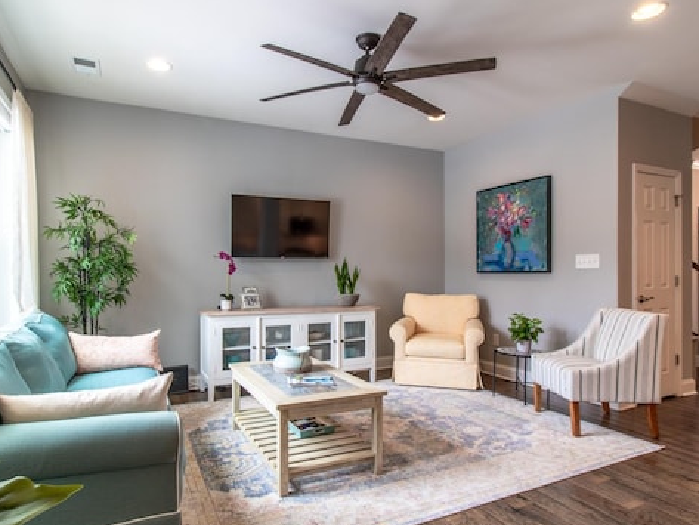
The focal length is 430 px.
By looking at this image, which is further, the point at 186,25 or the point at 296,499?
the point at 186,25

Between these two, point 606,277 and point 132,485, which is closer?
point 132,485

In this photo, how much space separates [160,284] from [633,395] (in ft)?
13.1

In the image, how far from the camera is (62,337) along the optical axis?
2.74 m

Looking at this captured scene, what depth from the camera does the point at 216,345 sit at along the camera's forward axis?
12.6 feet

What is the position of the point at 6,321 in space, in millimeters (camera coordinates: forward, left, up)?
(2973, 2464, -427)

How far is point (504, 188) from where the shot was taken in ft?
15.8

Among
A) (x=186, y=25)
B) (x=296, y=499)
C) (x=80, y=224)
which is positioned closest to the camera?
(x=296, y=499)

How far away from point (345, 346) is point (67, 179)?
303cm

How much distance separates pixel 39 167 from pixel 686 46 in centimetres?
504

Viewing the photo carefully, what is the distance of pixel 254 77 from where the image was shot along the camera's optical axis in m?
3.48

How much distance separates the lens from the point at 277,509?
202 cm

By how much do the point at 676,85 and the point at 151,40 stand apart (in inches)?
160

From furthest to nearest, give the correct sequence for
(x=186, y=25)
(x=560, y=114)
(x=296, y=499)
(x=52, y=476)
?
(x=560, y=114) → (x=186, y=25) → (x=296, y=499) → (x=52, y=476)

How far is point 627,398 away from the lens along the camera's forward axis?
309 centimetres

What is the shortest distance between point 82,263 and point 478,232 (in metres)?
4.06

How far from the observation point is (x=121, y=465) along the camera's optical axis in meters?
1.41

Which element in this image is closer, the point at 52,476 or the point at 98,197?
the point at 52,476

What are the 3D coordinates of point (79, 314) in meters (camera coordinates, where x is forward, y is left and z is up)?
(3.65, 2.36, -0.46)

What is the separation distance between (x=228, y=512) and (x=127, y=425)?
0.85 metres

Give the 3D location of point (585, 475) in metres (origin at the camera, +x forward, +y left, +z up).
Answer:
(2.48, -1.33, -1.21)

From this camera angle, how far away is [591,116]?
13.3ft

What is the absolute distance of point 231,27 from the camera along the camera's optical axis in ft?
9.13
